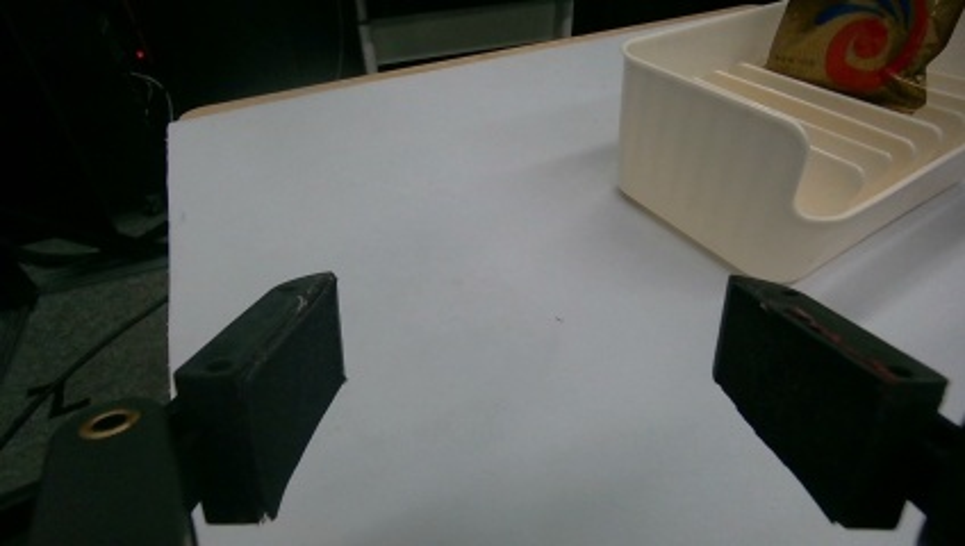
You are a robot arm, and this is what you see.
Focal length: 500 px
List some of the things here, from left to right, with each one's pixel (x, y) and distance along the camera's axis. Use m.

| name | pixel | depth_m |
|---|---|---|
| white plastic tray | [774, 176] | 0.224 |
| brown snack packet | [872, 51] | 0.292 |

